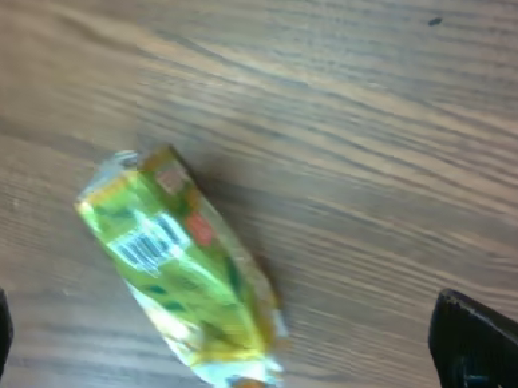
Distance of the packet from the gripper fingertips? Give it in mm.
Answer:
101 millimetres
